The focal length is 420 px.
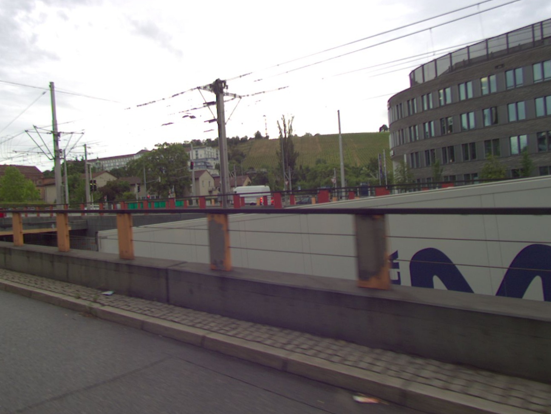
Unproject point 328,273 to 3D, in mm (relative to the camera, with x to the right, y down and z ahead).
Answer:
(725, 904, 6053)

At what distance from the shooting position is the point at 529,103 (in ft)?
159

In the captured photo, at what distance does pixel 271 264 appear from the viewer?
6661 millimetres

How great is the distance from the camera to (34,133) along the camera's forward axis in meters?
33.4

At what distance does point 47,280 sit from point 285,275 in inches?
178

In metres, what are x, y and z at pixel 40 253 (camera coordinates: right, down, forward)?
(-15.68, 3.04, 27.05)

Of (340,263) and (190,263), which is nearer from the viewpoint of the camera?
(340,263)

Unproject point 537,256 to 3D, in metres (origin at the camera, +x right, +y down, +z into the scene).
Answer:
(2.69, 0.49, 4.65)

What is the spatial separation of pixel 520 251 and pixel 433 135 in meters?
56.5

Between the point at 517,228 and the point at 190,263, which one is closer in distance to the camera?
the point at 517,228

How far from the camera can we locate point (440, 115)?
185ft

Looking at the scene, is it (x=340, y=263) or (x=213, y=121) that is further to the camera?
(x=213, y=121)

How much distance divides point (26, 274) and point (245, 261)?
4606 mm

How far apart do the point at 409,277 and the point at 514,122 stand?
51.7 metres

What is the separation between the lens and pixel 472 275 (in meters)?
5.03

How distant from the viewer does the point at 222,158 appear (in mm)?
23698

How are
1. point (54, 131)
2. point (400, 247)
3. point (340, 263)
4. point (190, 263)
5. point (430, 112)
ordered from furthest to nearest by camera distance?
point (430, 112) → point (54, 131) → point (190, 263) → point (340, 263) → point (400, 247)

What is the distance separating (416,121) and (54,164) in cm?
4610

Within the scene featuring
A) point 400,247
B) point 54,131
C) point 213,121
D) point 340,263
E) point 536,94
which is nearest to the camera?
point 400,247

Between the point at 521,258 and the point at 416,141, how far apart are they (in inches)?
2309

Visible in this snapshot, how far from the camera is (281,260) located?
653 cm

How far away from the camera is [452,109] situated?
5482 centimetres

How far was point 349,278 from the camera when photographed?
231 inches
